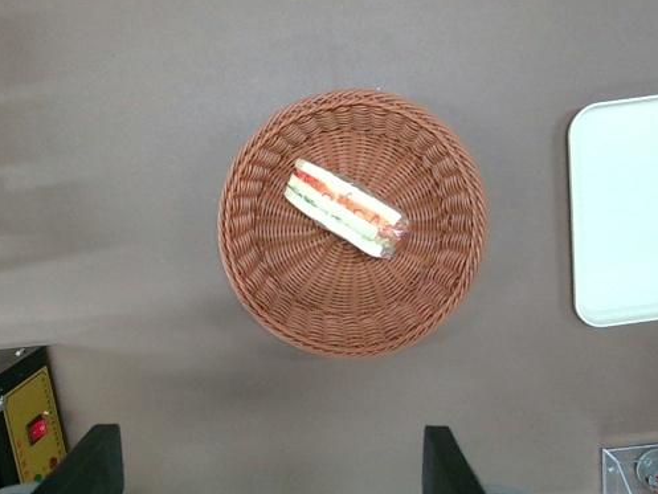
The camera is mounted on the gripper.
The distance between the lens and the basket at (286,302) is 0.609 m.
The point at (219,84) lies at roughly 0.588 m from the camera.
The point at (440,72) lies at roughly 0.592 m from the camera.
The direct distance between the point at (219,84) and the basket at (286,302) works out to 0.263 m.
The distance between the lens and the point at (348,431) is 0.655 m.
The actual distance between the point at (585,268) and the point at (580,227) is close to 0.051 m.
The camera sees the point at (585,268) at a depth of 0.626 m.
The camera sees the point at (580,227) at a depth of 0.618 m.
